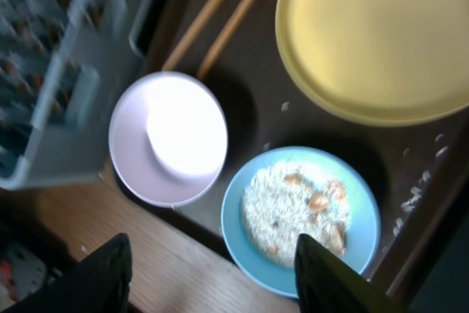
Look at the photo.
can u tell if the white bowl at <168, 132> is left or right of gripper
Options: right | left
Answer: left
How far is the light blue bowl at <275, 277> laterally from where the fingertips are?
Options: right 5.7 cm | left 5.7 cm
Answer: right 5.7 cm
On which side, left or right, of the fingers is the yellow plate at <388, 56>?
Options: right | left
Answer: right
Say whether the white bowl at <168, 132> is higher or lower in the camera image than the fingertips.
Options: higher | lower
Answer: higher
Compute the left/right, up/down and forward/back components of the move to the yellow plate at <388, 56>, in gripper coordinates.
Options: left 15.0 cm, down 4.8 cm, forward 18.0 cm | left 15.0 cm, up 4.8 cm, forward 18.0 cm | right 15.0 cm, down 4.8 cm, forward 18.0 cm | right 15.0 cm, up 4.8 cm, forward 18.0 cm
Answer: right 15.0 cm, up 4.8 cm, forward 18.0 cm
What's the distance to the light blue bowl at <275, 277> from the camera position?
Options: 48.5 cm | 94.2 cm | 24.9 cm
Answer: 24.9 cm
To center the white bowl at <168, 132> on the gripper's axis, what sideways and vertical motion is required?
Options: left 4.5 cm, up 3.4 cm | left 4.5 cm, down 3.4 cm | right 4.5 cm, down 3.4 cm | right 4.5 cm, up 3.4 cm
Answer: left 4.5 cm, down 3.4 cm
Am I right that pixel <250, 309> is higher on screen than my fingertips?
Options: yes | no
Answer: no
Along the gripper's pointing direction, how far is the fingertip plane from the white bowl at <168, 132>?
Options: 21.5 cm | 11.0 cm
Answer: 21.5 cm
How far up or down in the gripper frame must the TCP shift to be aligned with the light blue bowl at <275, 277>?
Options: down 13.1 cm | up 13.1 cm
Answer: down 13.1 cm
